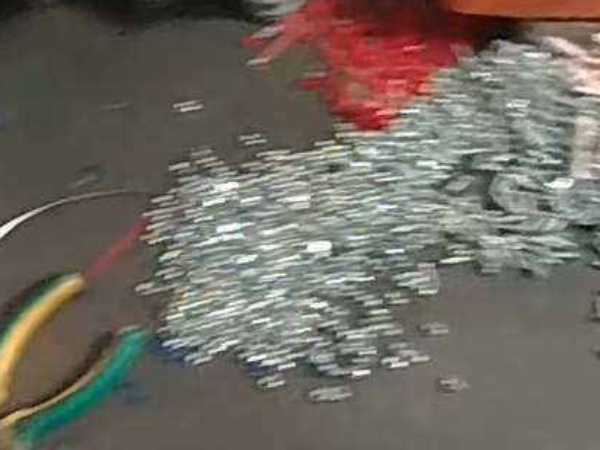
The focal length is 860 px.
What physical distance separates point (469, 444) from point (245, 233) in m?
0.156

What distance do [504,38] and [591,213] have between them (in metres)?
0.120

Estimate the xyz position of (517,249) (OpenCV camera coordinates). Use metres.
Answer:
(0.116, 0.013, 0.459)

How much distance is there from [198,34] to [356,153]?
0.429ft

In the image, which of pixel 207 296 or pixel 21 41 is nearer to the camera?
pixel 207 296

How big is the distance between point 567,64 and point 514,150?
0.204ft

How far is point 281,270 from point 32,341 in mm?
132

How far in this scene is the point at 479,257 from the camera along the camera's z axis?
1.503ft

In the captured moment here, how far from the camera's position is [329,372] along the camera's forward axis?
43.0cm

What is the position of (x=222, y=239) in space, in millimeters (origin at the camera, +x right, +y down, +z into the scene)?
(-41, 8, 456)

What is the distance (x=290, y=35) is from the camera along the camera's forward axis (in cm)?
52.0

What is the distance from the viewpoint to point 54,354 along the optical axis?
1.427 ft

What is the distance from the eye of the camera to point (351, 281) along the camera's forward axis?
449mm

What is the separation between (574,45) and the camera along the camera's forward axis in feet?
1.593

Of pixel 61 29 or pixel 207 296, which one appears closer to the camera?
pixel 207 296

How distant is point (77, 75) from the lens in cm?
51.5

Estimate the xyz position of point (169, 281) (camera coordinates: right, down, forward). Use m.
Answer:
(-0.068, 0.030, 0.447)

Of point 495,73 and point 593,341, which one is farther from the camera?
point 495,73

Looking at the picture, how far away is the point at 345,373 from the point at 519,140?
16.6 cm

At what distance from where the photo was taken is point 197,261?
0.451 m

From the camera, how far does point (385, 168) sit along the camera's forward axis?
1.559ft
